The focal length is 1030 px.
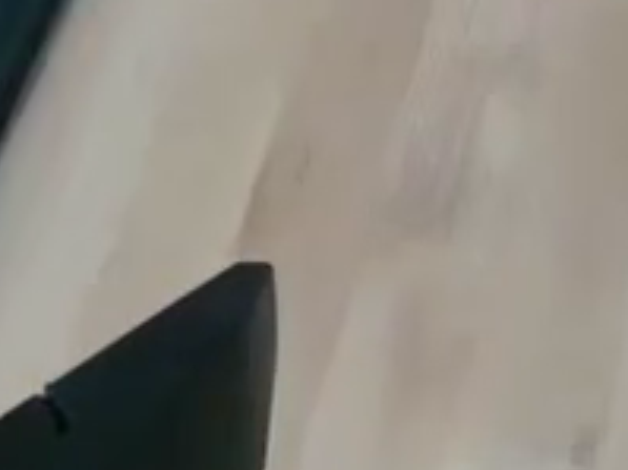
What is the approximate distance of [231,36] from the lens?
41.3 centimetres

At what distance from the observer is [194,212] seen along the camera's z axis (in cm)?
39.0

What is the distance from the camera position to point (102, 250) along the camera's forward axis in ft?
1.30

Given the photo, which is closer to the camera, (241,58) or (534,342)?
(534,342)

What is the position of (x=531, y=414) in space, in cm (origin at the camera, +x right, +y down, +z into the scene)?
(7.0, 5.7, 32.9)

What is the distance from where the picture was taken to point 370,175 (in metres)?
0.38

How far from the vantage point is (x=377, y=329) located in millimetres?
354

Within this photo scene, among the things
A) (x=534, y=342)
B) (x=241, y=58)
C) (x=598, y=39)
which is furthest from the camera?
(x=241, y=58)

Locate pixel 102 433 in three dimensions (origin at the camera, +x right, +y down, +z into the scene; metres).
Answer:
(-0.014, 0.013, 0.071)

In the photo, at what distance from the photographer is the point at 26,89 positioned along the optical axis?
0.43 metres

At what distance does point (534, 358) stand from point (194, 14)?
0.20 meters

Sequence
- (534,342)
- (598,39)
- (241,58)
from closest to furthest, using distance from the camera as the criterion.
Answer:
(534,342)
(598,39)
(241,58)

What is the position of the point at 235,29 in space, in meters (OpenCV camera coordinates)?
(-0.031, -0.084, 0.414)

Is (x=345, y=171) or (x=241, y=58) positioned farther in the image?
(x=241, y=58)

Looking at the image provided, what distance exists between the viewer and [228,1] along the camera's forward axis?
420 millimetres

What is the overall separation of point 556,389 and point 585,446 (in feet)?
0.07

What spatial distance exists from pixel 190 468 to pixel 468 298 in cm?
27.6

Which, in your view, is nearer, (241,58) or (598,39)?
(598,39)

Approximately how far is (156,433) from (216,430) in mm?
13

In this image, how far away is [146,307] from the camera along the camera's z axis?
382 mm

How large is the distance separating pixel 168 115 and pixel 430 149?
0.11 meters

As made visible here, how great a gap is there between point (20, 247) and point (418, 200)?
0.15 metres

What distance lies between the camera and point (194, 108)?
406 millimetres
